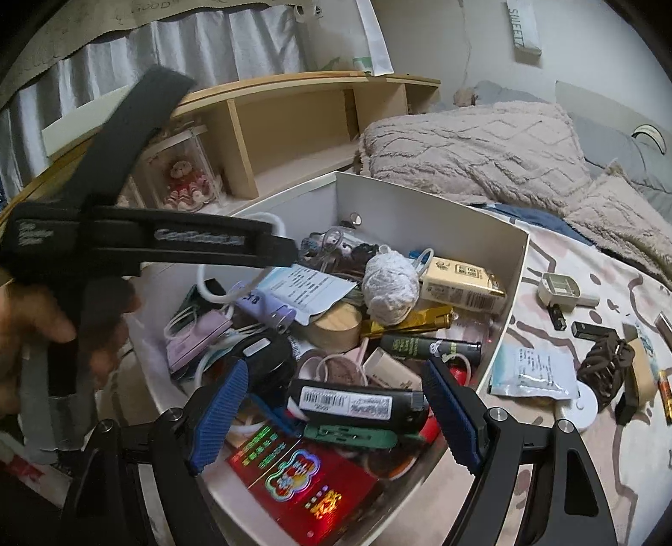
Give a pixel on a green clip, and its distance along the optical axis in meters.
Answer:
[350, 436], 0.121 meters

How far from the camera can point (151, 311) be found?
0.706ft

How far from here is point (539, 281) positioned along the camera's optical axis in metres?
0.297

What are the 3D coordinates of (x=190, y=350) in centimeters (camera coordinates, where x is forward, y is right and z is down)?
(17.7, -11.3, 5.9)

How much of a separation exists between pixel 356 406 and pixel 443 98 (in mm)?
1345

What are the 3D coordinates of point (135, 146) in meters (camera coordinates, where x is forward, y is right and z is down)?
(0.075, -0.081, -0.053)

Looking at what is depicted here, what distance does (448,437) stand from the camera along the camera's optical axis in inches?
2.79

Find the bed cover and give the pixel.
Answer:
(609,465)

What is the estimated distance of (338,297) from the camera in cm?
22.3

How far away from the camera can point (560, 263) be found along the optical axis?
0.307 meters

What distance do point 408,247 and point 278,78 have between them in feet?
1.633

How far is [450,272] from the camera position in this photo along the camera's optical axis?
0.213 metres

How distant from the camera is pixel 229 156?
533 mm

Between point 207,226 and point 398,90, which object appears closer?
point 207,226

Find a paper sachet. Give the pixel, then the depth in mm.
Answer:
[533,370], 187 mm

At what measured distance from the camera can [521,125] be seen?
0.484 meters

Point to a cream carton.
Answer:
[462, 283]

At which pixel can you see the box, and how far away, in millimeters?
(420, 209), 290 millimeters

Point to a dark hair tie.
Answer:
(602, 368)

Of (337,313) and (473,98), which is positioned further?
(473,98)

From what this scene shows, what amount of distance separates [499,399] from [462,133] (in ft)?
1.916

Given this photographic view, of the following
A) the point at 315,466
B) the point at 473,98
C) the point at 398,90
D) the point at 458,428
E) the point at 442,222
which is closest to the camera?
the point at 458,428

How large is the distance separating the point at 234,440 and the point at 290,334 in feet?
0.319
